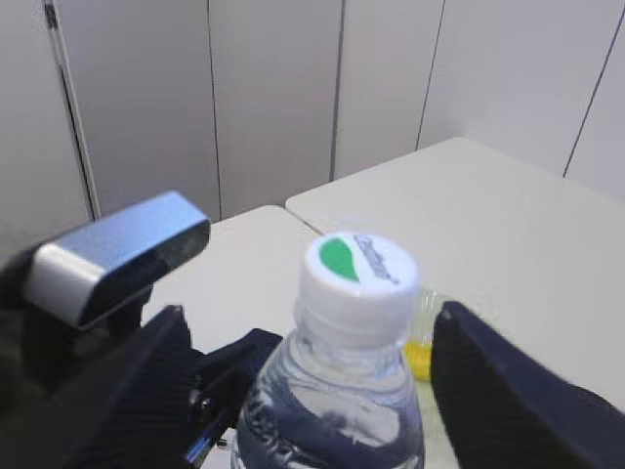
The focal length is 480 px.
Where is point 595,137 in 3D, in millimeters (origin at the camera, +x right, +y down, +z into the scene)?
(591, -165, 1017)

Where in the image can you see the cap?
(357,274)

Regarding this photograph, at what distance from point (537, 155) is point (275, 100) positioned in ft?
2.48

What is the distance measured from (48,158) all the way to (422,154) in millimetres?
892

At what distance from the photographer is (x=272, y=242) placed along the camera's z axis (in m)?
0.85

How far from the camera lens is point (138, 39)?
1.16 meters

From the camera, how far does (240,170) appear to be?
1.56m

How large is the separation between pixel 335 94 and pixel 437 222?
76.3 cm

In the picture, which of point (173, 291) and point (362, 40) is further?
point (362, 40)

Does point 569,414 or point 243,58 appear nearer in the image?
point 569,414

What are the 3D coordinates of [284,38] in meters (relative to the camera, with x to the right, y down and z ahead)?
(-0.084, -0.506, 1.374)

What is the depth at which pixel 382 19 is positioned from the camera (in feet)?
4.37

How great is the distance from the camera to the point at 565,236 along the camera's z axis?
2.942ft

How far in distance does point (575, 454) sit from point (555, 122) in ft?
3.78

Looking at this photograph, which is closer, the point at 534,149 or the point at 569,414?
the point at 569,414

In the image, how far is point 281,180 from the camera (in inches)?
64.93

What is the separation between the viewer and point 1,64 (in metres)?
1.00

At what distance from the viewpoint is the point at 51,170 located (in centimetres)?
115.4
